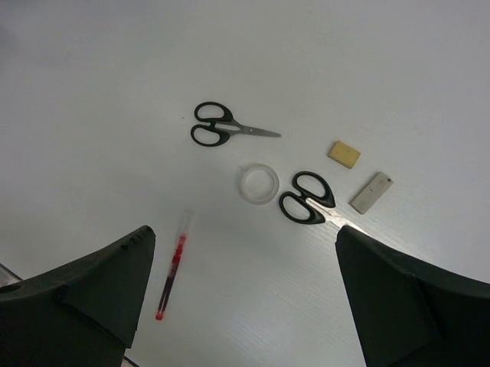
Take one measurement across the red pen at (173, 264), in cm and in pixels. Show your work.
Actual span: about 14.4 cm
Edges: (159, 319), (189, 209)
Span in pixels = sqrt((189 - 159)^2 + (319 - 209)^2) = 114 px
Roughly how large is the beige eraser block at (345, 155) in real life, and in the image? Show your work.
Actual span: about 3.3 cm
Edges: (332, 148), (356, 161)
Span in pixels = sqrt((356 - 332)^2 + (161 - 148)^2) = 27 px
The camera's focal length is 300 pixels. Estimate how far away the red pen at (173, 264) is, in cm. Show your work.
Depth = focal length * actual span / span in pixels = 300 * 14.4 / 114 = 37.9 cm
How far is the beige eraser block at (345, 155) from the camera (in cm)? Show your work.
Depth = focal length * actual span / span in pixels = 300 * 3.3 / 27 = 36.7 cm
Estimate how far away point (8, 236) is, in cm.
41.3
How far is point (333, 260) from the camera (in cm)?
36.6
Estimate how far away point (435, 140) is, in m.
0.362
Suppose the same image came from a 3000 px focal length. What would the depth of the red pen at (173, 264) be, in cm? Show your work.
Depth = focal length * actual span / span in pixels = 3000 * 14.4 / 114 = 378.9 cm
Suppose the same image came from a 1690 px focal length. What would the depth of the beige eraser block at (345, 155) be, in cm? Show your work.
Depth = focal length * actual span / span in pixels = 1690 * 3.3 / 27 = 206.6 cm
